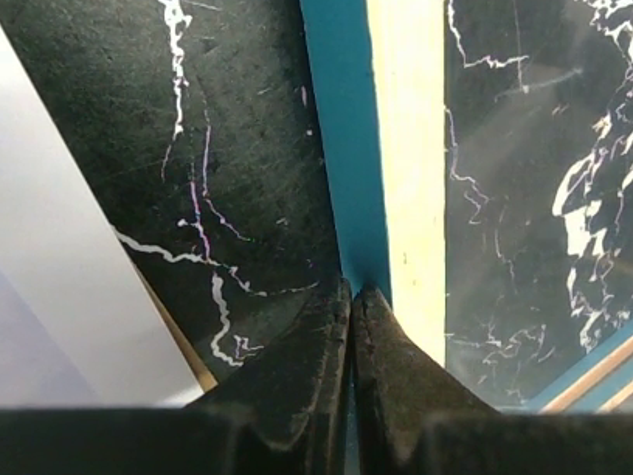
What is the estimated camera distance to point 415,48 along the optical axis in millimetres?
114

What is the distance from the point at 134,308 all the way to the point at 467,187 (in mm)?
90

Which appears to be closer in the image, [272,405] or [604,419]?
[604,419]

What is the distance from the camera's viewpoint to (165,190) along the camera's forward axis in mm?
118

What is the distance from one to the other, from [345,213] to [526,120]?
6.1cm

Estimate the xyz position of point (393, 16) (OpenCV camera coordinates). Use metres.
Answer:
(0.012, -0.036, 0.106)

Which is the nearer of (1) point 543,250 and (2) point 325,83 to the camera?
(2) point 325,83

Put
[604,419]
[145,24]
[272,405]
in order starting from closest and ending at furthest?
[604,419] < [272,405] < [145,24]

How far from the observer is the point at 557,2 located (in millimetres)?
149

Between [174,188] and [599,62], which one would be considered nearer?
[174,188]

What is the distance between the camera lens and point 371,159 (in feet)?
0.41

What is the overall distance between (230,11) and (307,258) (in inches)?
2.42

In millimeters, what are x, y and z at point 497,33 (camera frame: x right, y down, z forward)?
(40, -45, 143)

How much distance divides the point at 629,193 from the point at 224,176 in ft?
0.54

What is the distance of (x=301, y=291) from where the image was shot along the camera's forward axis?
15.6 centimetres

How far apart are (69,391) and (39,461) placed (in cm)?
9.8

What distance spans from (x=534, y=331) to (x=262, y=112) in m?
0.17

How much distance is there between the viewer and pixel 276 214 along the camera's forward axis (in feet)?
0.45

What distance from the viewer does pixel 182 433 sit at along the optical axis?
0.03 meters

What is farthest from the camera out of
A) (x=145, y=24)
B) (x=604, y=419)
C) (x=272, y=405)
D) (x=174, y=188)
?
(x=174, y=188)

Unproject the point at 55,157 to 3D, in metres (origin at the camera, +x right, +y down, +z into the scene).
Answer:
(-0.036, -0.011, 0.094)

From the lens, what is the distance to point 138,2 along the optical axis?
0.316 ft

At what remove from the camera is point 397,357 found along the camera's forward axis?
9.5cm
